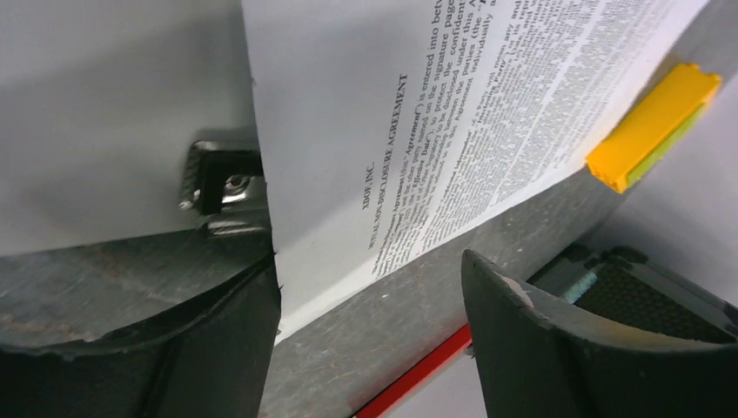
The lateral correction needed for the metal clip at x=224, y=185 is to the left.
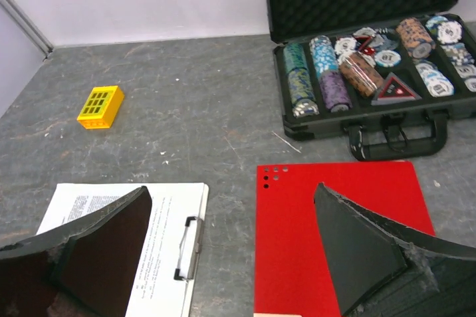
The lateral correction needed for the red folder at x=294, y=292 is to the right.
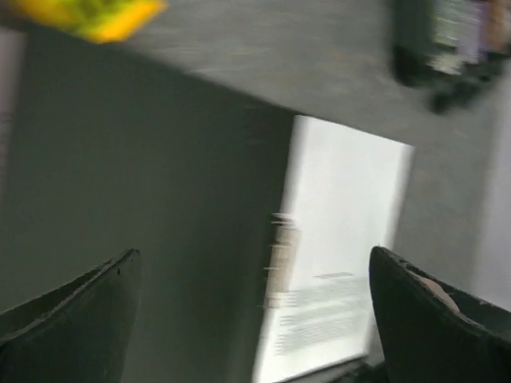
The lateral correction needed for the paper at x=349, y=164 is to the right.
